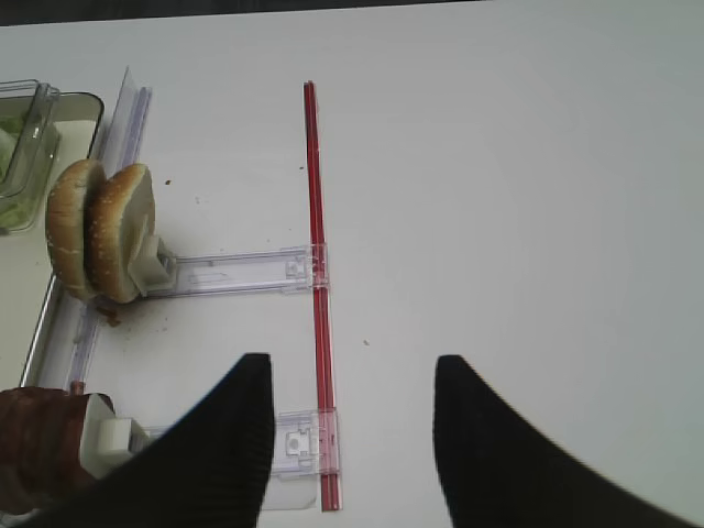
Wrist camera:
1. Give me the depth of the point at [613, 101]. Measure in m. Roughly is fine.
0.52 m
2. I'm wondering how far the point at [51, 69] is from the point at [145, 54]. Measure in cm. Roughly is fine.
10 cm
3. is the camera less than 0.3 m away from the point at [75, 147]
No
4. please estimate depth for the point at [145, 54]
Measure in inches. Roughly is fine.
23 in
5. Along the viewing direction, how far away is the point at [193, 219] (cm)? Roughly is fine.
44 cm
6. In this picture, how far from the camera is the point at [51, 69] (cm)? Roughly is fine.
56 cm
